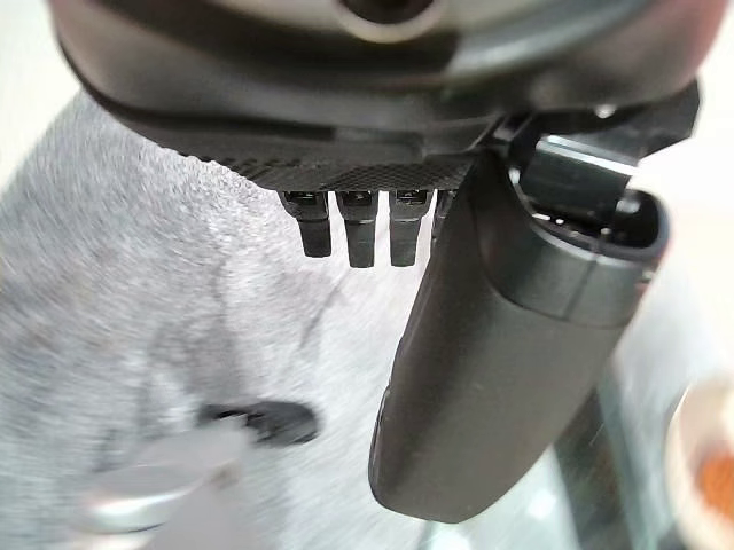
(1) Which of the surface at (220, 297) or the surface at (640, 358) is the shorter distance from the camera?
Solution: The surface at (640, 358)
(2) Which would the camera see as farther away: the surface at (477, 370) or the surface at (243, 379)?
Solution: The surface at (243, 379)
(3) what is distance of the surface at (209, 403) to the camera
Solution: 51.6 cm
